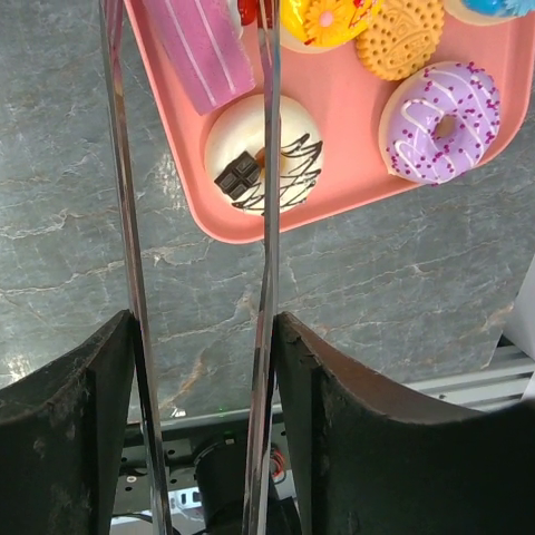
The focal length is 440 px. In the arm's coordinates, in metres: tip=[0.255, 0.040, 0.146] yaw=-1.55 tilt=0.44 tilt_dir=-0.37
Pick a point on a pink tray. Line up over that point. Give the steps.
Pink tray: at (343, 97)
Spot straight below the gripper: (164, 196)
Gap right in the picture ≈ 0.108 m
Gap up in the picture ≈ 0.055 m
Picture right, in the arm's axes = (cos(yaw), sin(yaw)) = (cos(-1.55), sin(-1.55)) = (0.021, -1.000)
Picture up, in the arm's axes = (-sin(yaw), cos(yaw)) = (1.000, 0.021)
Move = gap right × picture right + gap up × picture up = 0.108 × (0.021, -1.000) + 0.055 × (1.000, 0.021) = (0.057, -0.107) m
Target = tip + move = (0.255, 0.040) + (0.057, -0.107) = (0.312, -0.067) m
Length of the move = √(0.057² + (-0.107)²) = 0.121 m
Lined up before the move (within 0.02 m)? 0.121 ≥ 0.02, so no
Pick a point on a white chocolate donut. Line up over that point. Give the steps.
White chocolate donut: at (237, 130)
Spot straight below the gripper: (164, 196)
Gap right in the picture ≈ 0.037 m
Gap up in the picture ≈ 0.043 m
Picture right, in the arm's axes = (cos(yaw), sin(yaw)) = (cos(-1.55), sin(-1.55)) = (0.021, -1.000)
Picture up, in the arm's axes = (-sin(yaw), cos(yaw)) = (1.000, 0.021)
Move = gap right × picture right + gap up × picture up = 0.037 × (0.021, -1.000) + 0.043 × (1.000, 0.021) = (0.044, -0.036) m
Target = tip + move = (0.255, 0.040) + (0.044, -0.036) = (0.299, 0.004) m
Length of the move = √(0.044² + (-0.036)²) = 0.057 m
Lined up before the move (within 0.02 m)? 0.057 ≥ 0.02, so no
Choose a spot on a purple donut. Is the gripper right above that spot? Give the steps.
Purple donut: at (443, 122)
Spot straight below the gripper: (164, 196)
Gap right in the picture ≈ 0.166 m
Gap up in the picture ≈ 0.043 m
Picture right, in the arm's axes = (cos(yaw), sin(yaw)) = (cos(-1.55), sin(-1.55)) = (0.021, -1.000)
Picture up, in the arm's axes = (-sin(yaw), cos(yaw)) = (1.000, 0.021)
Move = gap right × picture right + gap up × picture up = 0.166 × (0.021, -1.000) + 0.043 × (1.000, 0.021) = (0.046, -0.165) m
Target = tip + move = (0.255, 0.040) + (0.046, -0.165) = (0.301, -0.125) m
Length of the move = √(0.046² + (-0.165)²) = 0.171 m
Lined up (within 0.02 m)? 0.171 ≥ 0.02, so no
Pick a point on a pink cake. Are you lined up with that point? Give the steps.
Pink cake: at (197, 30)
Spot straight below the gripper: (164, 196)
Gap right in the picture ≈ 0.016 m
Gap up in the picture ≈ 0.089 m
Picture right, in the arm's axes = (cos(yaw), sin(yaw)) = (cos(-1.55), sin(-1.55)) = (0.021, -1.000)
Picture up, in the arm's axes = (-sin(yaw), cos(yaw)) = (1.000, 0.021)
Move = gap right × picture right + gap up × picture up = 0.016 × (0.021, -1.000) + 0.089 × (1.000, 0.021) = (0.089, -0.014) m
Target = tip + move = (0.255, 0.040) + (0.089, -0.014) = (0.344, 0.026) m
Length of the move = √(0.089² + (-0.014)²) = 0.090 m
Lined up (within 0.02 m)? 0.090 ≥ 0.02, so no
